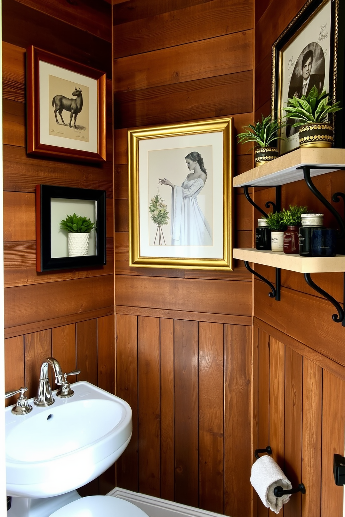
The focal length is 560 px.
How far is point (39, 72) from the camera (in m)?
2.062
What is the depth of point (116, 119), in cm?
243.6
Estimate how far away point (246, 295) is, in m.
2.214
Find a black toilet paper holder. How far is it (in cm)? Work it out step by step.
Pixel: (280, 489)
Edge pixels: (257, 449), (292, 493)
Apparent span = sqrt((292 - 257)^2 + (493 - 449)^2) = 56 px
Real span: about 17.1 cm
Depth = focal length * real span / apparent span = 560 * 17.1 / 56 = 171.0 cm
